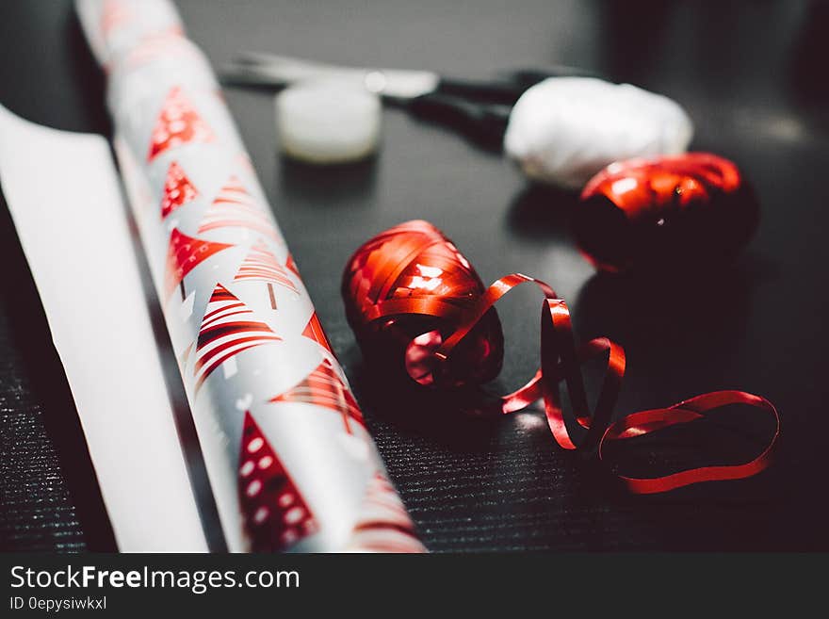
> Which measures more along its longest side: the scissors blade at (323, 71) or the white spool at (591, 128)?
the scissors blade
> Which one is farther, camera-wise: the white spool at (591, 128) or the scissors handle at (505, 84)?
the scissors handle
